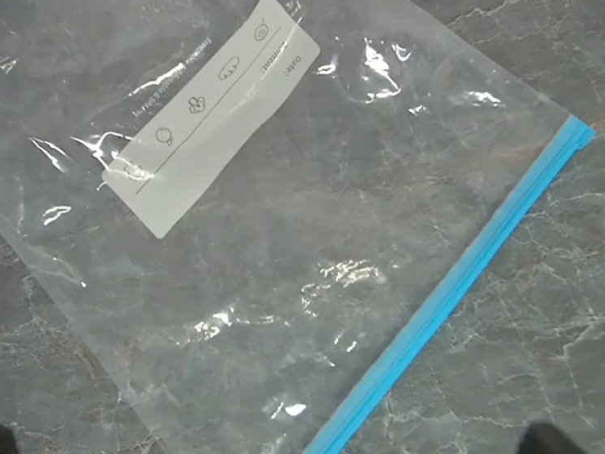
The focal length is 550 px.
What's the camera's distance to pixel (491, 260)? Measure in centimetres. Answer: 29.8 centimetres
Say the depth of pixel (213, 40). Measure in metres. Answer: 0.340 metres
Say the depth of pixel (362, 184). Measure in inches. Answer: 12.3 inches
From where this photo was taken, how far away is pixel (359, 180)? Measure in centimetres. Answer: 31.2 centimetres
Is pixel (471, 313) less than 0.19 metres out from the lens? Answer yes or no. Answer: no
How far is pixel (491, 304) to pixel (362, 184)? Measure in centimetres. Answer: 8.6 centimetres
